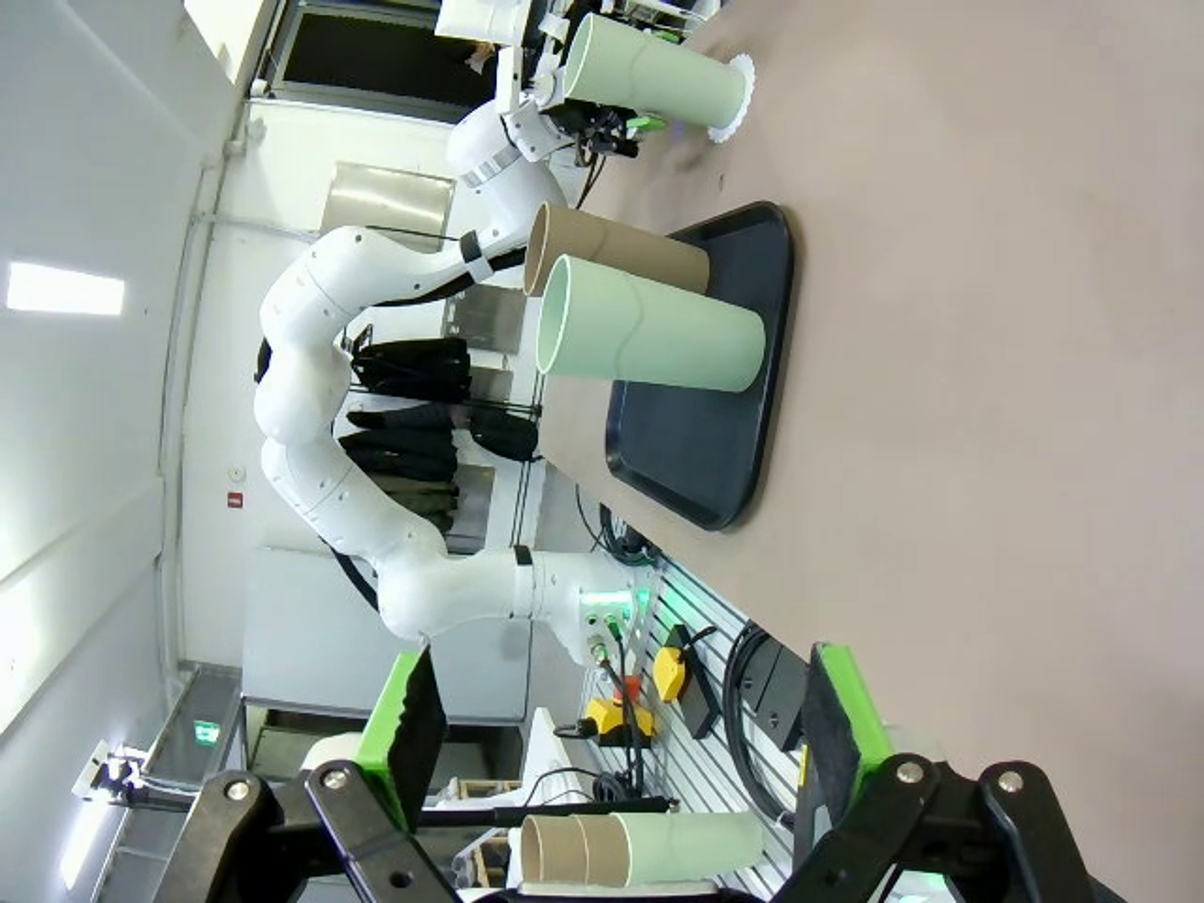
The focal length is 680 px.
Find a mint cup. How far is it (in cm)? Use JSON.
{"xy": [612, 324], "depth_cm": 45.3}
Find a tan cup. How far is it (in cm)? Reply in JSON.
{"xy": [561, 230], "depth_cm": 54.5}
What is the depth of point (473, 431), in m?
4.272
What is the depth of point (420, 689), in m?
0.124
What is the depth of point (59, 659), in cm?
219.1
